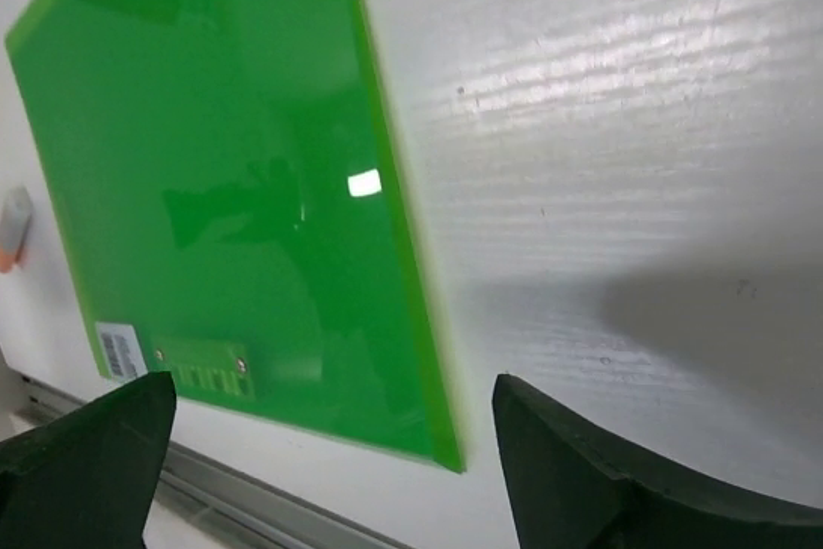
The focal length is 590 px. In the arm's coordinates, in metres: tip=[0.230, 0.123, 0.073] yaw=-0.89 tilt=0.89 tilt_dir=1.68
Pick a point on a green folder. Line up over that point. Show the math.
Green folder: at (201, 88)
Where the gripper would land: (466, 320)
Error right in the image ≈ -0.134 m
Error up in the image ≈ 0.061 m
Image right, in the arm's axes = (cos(yaw), sin(yaw)) = (cos(-0.89), sin(-0.89)) = (0.629, -0.777)
Image up, in the arm's axes = (-sin(yaw), cos(yaw)) = (0.777, 0.629)
Move = error right × image right + error up × image up = -0.134 × (0.629, -0.777) + 0.061 × (0.777, 0.629) = (-0.037, 0.142) m
Target = tip + move = (0.230, 0.123) + (-0.037, 0.142) = (0.193, 0.265) m
Distance to move = √((-0.037)² + 0.142²) = 0.147 m
Lined up before moving (within 0.02 m)? 0.147 ≥ 0.02, so no
